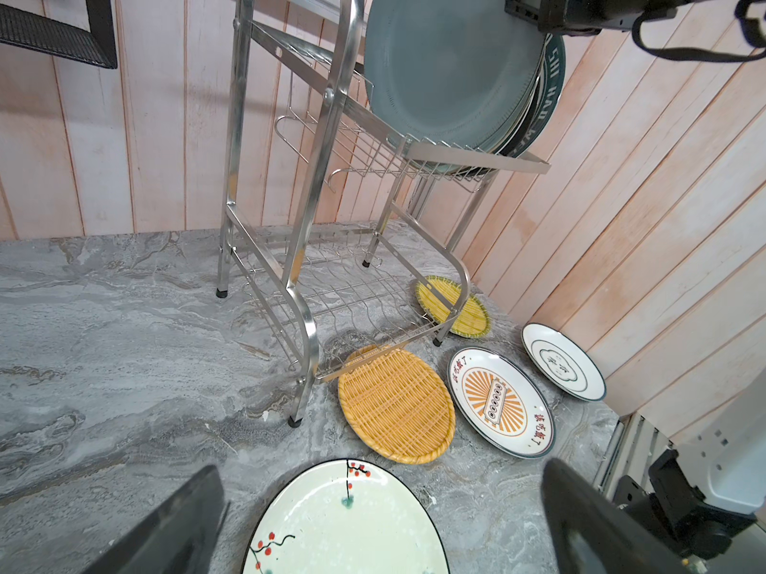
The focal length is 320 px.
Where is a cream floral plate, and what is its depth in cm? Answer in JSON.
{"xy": [344, 521], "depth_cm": 33.8}
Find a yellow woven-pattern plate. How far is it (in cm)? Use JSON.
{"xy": [395, 399], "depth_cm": 47.0}
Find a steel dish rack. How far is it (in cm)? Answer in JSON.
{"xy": [319, 281], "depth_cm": 61.1}
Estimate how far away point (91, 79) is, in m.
0.415
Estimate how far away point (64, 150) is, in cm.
43.5
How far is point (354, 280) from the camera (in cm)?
65.7
